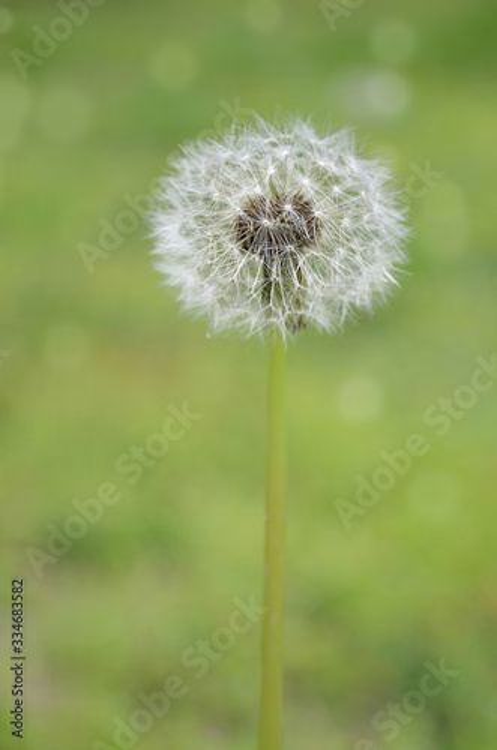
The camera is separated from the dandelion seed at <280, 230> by 25 centimeters.
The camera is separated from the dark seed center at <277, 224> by 25 centimeters.
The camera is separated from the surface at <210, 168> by 27 centimeters.
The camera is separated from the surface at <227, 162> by 27 centimeters.
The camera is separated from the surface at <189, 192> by 28 centimeters.
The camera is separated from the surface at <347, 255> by 27 centimeters.
